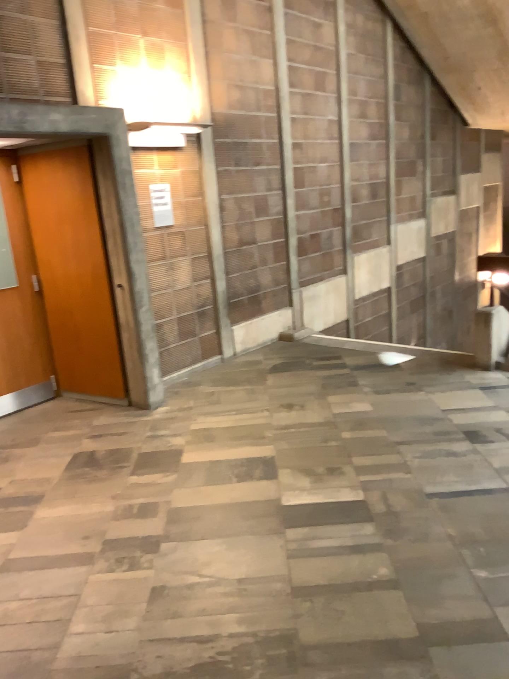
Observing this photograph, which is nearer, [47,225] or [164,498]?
[164,498]

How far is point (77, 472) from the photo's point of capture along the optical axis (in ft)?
11.5

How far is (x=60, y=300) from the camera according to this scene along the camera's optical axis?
15.0 ft

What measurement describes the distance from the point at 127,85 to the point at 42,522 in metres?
3.31

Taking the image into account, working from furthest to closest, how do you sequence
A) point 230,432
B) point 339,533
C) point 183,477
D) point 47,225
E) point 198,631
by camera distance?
point 47,225 → point 230,432 → point 183,477 → point 339,533 → point 198,631

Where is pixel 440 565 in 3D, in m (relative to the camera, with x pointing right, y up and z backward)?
(0.80, -0.99, -2.38)

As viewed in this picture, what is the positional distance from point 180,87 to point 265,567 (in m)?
3.98

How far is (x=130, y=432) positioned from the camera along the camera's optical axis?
13.2 ft

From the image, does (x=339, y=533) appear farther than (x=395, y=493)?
No

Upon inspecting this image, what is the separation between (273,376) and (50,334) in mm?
1943

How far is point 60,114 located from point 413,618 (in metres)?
3.52

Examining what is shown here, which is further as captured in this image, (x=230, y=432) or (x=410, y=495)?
(x=230, y=432)

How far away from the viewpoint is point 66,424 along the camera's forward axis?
4.27m

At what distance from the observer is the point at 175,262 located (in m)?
4.95

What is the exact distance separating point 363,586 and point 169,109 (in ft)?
13.1

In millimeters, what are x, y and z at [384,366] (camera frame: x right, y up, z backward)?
(1158, -300, -4941)

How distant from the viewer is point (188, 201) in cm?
492

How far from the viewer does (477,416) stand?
150 inches

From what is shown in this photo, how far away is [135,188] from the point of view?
4594 mm

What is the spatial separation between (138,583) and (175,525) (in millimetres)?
434

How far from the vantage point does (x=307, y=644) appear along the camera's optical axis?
6.72 ft

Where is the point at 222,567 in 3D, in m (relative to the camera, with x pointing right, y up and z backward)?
(-0.14, -1.05, -2.49)

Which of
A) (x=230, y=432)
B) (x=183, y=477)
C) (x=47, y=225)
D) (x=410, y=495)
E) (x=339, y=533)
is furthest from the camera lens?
(x=47, y=225)
